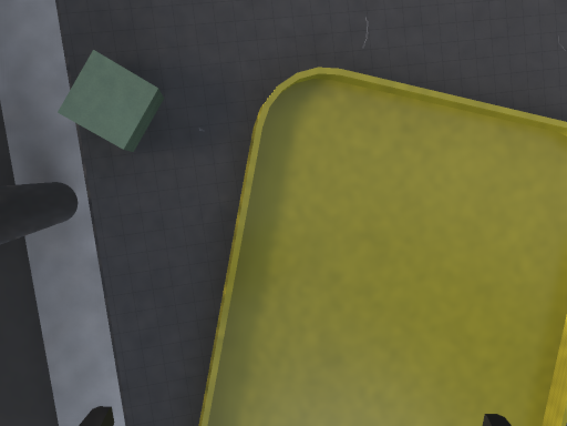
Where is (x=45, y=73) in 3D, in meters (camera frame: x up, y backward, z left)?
(0.298, -1.056, 0.510)

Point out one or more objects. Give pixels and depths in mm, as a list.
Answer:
- block (112, 102): 230 mm
- tray (394, 262): 291 mm

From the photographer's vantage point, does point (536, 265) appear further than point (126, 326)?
Yes

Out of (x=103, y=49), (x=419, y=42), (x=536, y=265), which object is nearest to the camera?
(x=103, y=49)

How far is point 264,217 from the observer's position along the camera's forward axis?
0.277 m

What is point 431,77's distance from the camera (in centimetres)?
28.8

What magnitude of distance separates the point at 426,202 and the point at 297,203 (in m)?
0.078

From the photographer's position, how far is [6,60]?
3.417ft

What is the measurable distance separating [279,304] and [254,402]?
5.9 cm

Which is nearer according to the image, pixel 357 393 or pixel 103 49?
pixel 103 49

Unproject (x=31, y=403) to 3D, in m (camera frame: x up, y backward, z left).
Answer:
(-0.382, -0.991, 0.507)

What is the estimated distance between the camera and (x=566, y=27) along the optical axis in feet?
0.982

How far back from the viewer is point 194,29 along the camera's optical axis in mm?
265

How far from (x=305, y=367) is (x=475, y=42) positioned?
0.709 feet

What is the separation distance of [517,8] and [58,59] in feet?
3.307

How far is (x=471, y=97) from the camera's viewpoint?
29.3 centimetres

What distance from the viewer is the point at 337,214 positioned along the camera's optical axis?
28.3 centimetres

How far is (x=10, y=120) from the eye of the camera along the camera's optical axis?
1.053 meters
